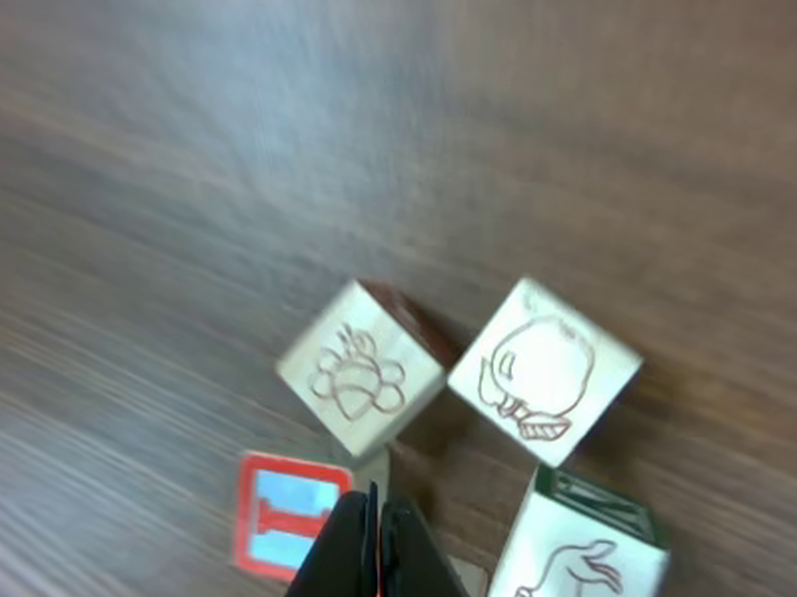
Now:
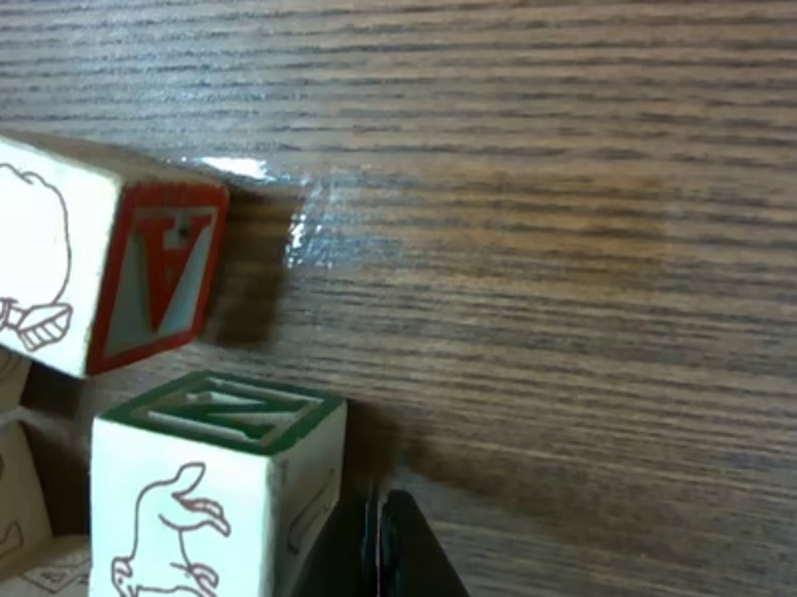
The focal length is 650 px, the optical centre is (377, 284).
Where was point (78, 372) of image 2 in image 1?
[555, 463]
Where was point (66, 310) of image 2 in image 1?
[566, 423]
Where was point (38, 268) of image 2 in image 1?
[555, 391]
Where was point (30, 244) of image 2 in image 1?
[555, 374]
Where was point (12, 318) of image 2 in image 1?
[519, 413]
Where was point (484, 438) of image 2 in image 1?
[760, 583]
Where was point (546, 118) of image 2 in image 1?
out of view
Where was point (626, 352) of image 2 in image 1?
out of view
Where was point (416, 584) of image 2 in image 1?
on the gripper
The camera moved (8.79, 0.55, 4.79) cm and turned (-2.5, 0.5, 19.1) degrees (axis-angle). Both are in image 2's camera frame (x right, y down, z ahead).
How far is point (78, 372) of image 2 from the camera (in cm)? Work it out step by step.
Match in image 1: (555, 463)
Lens distortion: small
Without the rotation = (555, 463) rotated by (2.5, -0.5, -19.1) degrees = (591, 367)
Parallax in x = 591 - 78 = 513 px
Pixels from centre = 591 - 377 = 214 px
Depth = (focal length × move right - pixels from centre × move ahead) / parallax = (650 × 8.79 - 214 × 4.79) / 513 = (5713.5 - 1025.06) / 513 = 4688.44 / 513 = 9.1 cm
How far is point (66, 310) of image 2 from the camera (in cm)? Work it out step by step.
Match in image 1: (566, 423)
Lens distortion: small
Without the rotation = (566, 423) rotated by (2.5, -0.5, -19.1) degrees = (589, 326)
Parallax in x = 589 - 66 = 523 px
Pixels from centre = 589 - 377 = 212 px
Depth = (focal length × move right - pixels from centre × move ahead) / parallax = (650 × 8.79 - 212 × 4.79) / 523 = (5713.5 - 1015.48) / 523 = 4698.02 / 523 = 9.0 cm
